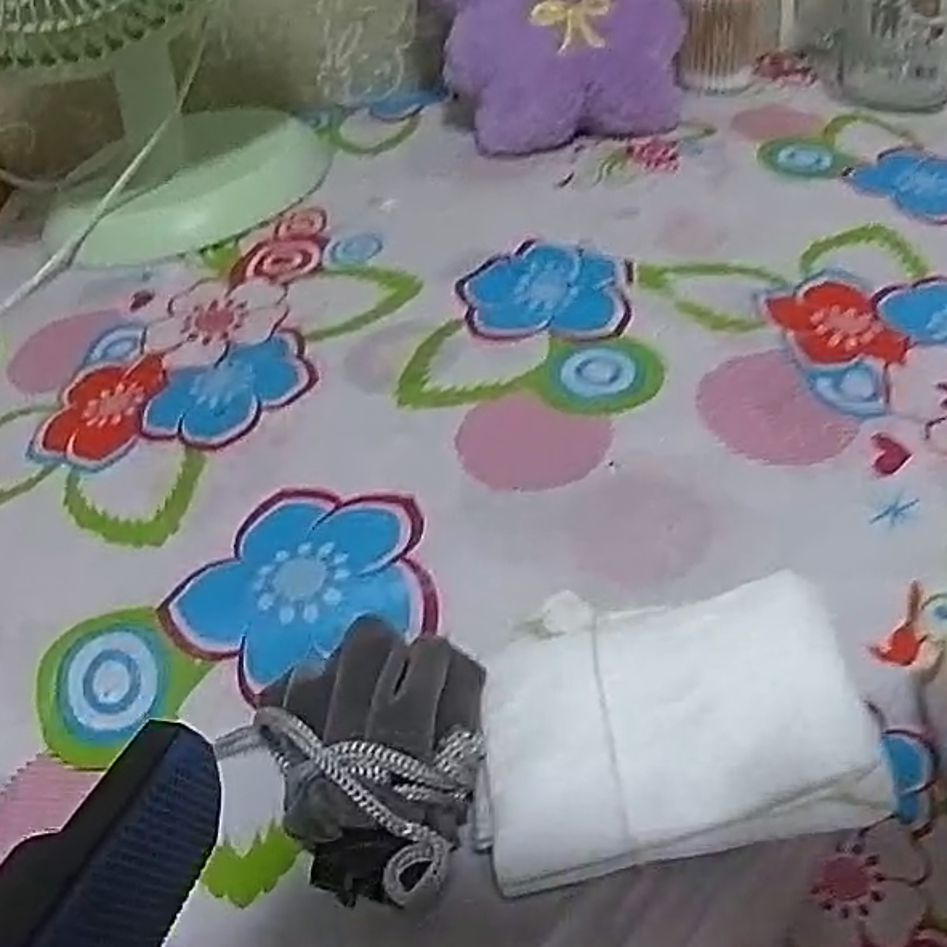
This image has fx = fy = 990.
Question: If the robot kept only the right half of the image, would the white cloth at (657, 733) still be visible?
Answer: yes

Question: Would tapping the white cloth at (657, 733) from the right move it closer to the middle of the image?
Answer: yes

